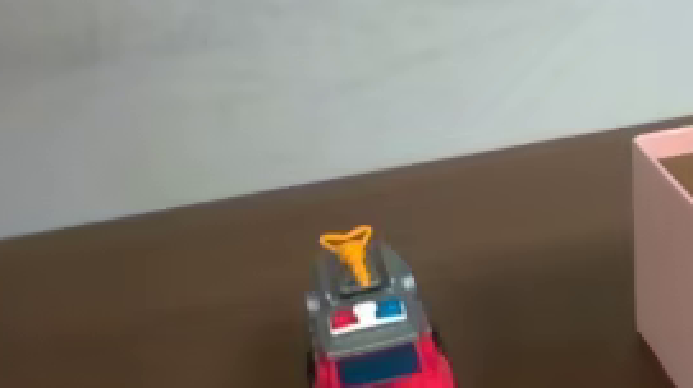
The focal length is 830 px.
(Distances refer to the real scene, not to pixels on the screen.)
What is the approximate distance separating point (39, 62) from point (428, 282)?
31.8 centimetres

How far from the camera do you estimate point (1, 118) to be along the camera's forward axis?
624mm

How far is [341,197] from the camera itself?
61.2 centimetres

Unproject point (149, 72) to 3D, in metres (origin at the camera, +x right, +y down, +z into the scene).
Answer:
(-0.134, -0.083, 0.611)

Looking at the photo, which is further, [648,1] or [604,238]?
[648,1]

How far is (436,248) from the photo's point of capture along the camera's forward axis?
0.51m

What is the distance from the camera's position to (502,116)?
0.63 metres

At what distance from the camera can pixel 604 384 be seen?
14.51 inches

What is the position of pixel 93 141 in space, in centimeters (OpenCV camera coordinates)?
(-17.9, -3.6, 63.1)

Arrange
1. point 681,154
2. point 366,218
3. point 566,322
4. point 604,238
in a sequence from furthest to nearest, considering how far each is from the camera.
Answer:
point 366,218 > point 604,238 > point 566,322 > point 681,154

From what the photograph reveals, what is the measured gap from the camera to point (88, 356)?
48.2 centimetres

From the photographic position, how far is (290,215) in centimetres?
60.1

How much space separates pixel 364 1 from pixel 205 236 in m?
0.20

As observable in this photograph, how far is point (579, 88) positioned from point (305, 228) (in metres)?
0.23

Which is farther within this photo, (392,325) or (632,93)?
(632,93)

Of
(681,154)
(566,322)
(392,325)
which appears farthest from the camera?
(566,322)

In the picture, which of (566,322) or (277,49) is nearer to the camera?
(566,322)

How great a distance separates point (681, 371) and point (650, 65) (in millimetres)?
328

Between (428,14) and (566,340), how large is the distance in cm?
28.2

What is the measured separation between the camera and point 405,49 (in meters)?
0.60

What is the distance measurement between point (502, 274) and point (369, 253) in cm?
13.4

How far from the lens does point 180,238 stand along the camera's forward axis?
600mm

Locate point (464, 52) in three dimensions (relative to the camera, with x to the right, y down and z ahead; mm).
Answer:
(87, -102, 606)
